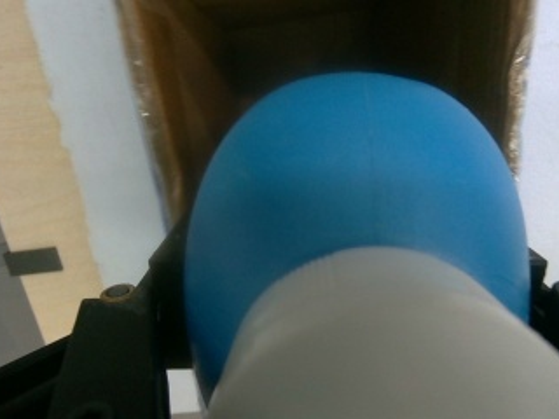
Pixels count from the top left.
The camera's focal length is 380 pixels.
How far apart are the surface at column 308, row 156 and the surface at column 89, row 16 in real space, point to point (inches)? 9.8 in
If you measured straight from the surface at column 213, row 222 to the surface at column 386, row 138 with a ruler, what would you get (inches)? 1.7 in
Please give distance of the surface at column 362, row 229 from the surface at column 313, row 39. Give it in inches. 7.8 in
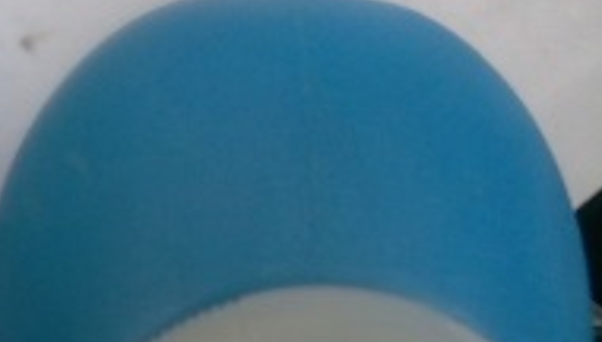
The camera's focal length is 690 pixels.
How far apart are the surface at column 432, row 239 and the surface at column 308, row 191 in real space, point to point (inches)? 0.6 in
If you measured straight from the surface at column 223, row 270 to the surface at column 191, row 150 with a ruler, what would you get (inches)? 0.6 in
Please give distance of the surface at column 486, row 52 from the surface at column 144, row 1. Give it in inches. 6.8 in
